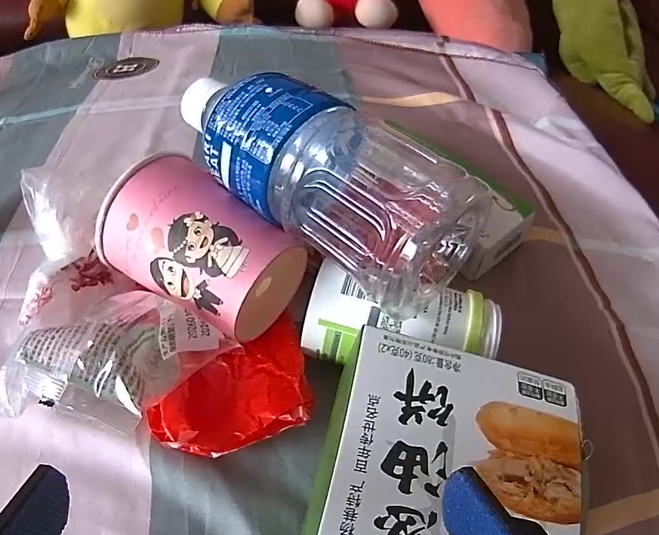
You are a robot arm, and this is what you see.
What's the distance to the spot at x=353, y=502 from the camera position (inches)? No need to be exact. 5 in.
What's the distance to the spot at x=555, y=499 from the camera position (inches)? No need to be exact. 5 in.
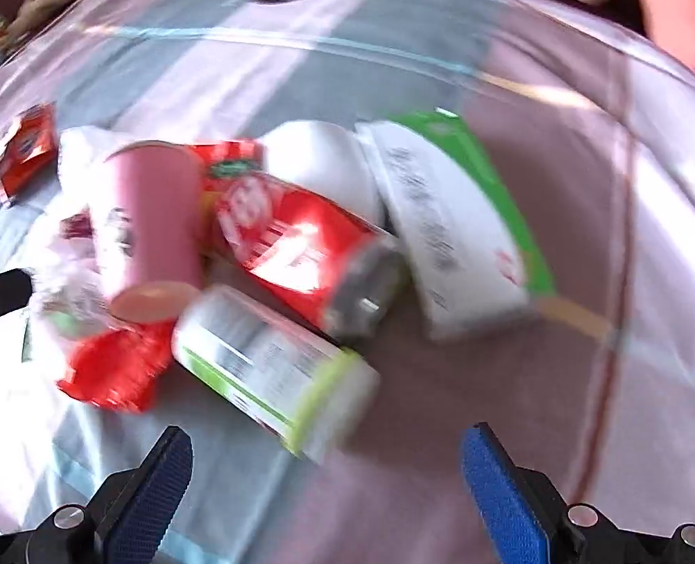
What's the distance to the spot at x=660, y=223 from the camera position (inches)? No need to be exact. 10 in.
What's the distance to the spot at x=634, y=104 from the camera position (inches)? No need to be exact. 13 in.
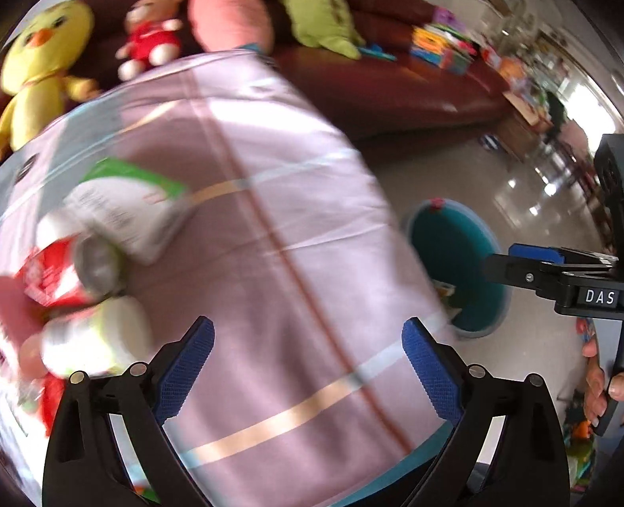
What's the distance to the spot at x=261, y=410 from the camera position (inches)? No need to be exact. 6 in.
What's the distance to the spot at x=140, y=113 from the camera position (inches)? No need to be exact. 11 in.
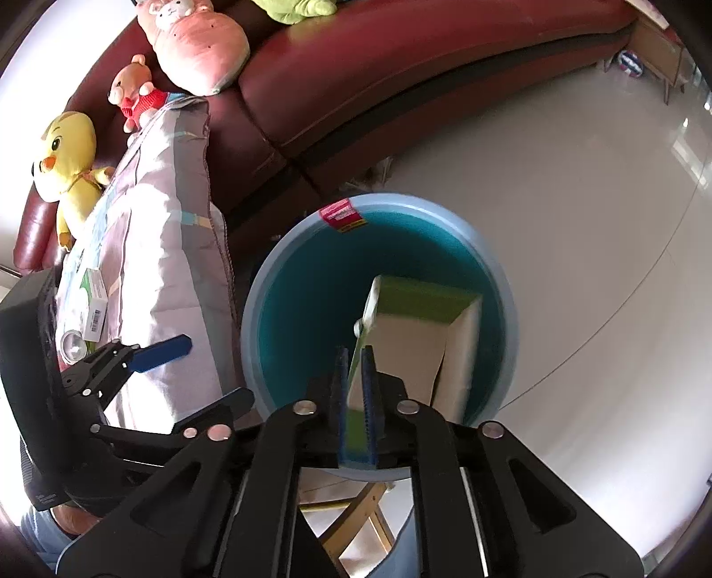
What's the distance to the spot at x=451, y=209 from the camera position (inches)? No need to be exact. 25 in.
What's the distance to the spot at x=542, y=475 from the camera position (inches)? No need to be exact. 2 in.
